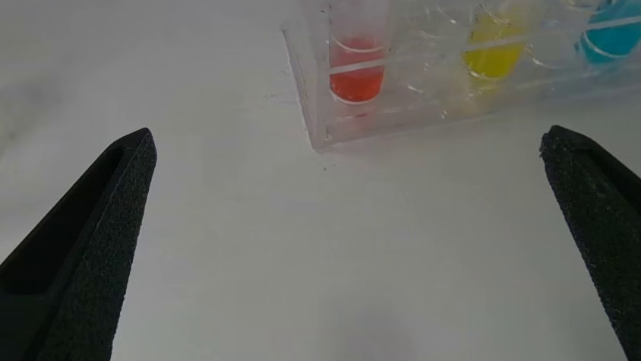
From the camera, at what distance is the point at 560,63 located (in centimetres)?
30.6

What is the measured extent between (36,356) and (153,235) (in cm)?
19.7

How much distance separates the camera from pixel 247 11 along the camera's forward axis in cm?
31.5

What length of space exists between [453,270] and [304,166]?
97 millimetres

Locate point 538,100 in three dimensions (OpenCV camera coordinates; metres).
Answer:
(0.133, -0.049, 0.298)

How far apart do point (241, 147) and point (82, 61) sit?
117 millimetres

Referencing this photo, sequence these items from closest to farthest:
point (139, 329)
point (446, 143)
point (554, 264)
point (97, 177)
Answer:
point (97, 177)
point (139, 329)
point (554, 264)
point (446, 143)

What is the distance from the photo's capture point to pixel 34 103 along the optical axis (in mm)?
283

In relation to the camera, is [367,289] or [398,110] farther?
[398,110]

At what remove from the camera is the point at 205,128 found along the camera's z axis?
11.08 inches

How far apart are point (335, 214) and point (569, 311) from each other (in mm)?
128

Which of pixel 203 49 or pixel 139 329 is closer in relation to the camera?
pixel 139 329

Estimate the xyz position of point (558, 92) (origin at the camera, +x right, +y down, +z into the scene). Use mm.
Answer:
(147, -55, 301)

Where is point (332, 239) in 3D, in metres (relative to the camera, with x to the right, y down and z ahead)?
(0.006, 0.031, 0.259)

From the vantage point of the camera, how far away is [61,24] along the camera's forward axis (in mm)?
306

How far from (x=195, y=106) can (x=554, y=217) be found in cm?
21.2

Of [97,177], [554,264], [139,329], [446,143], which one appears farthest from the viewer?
[446,143]

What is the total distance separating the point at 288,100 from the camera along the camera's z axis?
0.291 metres

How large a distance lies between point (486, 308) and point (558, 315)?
36mm

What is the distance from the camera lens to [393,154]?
0.918 feet

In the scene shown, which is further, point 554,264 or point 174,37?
point 174,37

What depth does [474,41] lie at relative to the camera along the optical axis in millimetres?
255

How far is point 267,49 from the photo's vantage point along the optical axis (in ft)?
0.999
